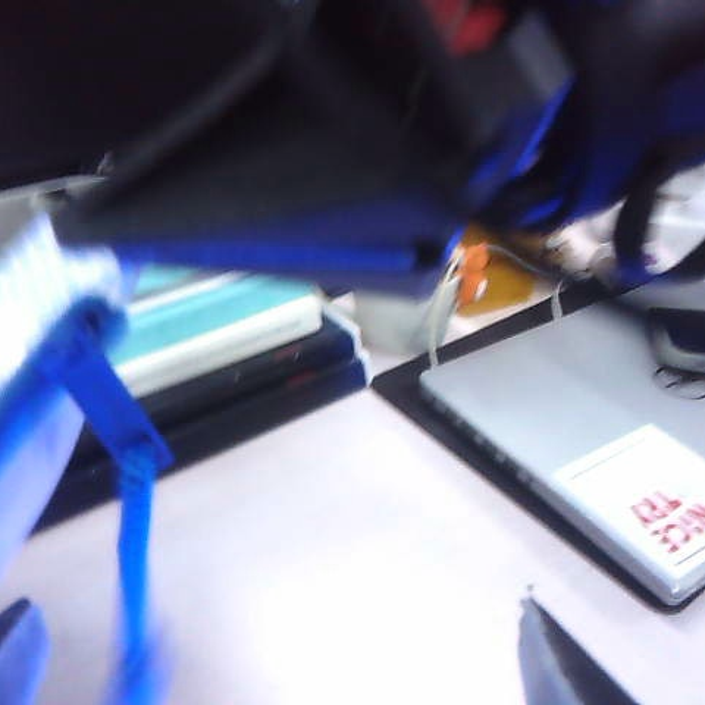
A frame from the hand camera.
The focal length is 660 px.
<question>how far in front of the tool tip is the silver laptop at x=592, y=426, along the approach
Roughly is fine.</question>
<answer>310 mm</answer>
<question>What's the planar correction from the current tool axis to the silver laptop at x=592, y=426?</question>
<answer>right by 177 mm and down by 183 mm</answer>
